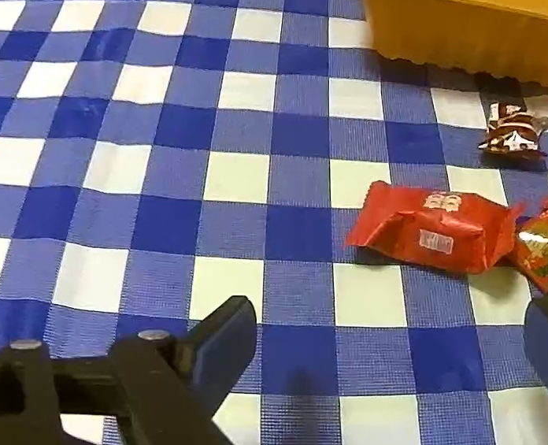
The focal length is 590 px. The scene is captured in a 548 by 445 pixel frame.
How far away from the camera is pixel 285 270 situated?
0.233 m

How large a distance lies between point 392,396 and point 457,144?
0.135 metres

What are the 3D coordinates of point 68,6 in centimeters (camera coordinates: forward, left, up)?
(33.0, 13.2, 12.7)

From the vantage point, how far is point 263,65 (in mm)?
304

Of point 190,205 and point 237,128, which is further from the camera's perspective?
point 237,128

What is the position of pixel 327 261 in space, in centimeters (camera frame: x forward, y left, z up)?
(23.7, -2.1, -1.6)

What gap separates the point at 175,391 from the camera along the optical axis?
86mm

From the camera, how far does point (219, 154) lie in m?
0.268

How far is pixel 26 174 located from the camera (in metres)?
0.256

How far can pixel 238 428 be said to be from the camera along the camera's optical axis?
0.195 meters

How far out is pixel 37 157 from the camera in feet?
0.859

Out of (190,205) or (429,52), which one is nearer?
(190,205)

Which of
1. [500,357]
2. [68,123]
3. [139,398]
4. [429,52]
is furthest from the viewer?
[429,52]

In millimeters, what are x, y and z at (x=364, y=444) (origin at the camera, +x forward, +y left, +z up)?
(192, -29, -77)

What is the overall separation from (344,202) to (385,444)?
107 millimetres

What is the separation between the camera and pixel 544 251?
0.728ft

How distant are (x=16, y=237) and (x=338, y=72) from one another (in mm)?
182

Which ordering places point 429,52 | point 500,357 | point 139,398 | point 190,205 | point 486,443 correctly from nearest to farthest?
point 139,398, point 486,443, point 500,357, point 190,205, point 429,52

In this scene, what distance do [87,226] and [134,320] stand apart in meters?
0.049

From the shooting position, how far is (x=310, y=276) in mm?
232

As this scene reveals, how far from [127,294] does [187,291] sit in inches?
0.95

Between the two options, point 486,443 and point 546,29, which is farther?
point 546,29
